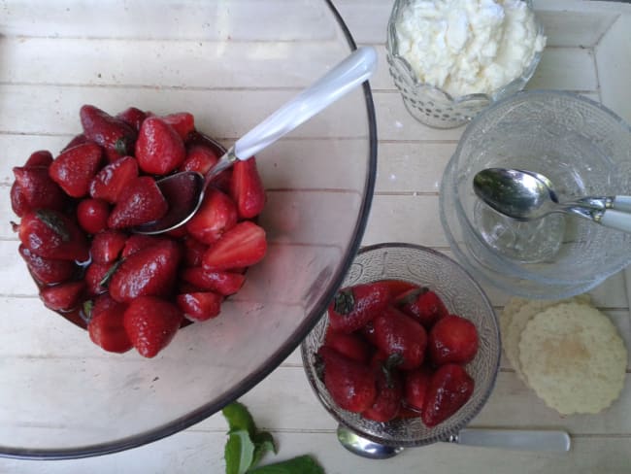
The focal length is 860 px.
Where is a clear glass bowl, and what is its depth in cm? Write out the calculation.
Position in the image: (454, 301)
Endpoints: (402, 445), (429, 249)
Apparent span = √((429 - 402)² + (445 - 249)²) = 198 px
Real span ≈ 12.3 cm
Distance = focal length · real span / apparent span = 860 · 12.3 / 198 = 53.4 cm
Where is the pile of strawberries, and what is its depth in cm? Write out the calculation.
Position in the image: (106, 218)
Endpoints: (13, 185), (246, 268)
Apparent span = √((246 - 13)² + (268 - 185)²) = 247 px
Real span ≈ 15.0 cm
Distance = focal length · real span / apparent span = 860 · 15.0 / 247 = 52.2 cm
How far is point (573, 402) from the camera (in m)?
0.538
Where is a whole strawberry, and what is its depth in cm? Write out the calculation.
Position in the image: (348, 381)
Endpoints: (320, 348), (370, 406)
Apparent span = √((370 - 320)² + (406 - 348)²) = 77 px
Real span ≈ 4.4 cm
Distance = focal length · real span / apparent span = 860 · 4.4 / 77 = 49.1 cm
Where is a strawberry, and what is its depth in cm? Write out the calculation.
Position in the image: (52, 236)
Endpoints: (14, 224), (88, 253)
Apparent span = √((88 - 14)² + (253 - 224)²) = 79 px
Real span ≈ 4.8 cm
Distance = focal length · real span / apparent span = 860 · 4.8 / 79 = 52.3 cm
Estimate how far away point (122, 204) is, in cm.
51.5
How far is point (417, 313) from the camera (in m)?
0.522
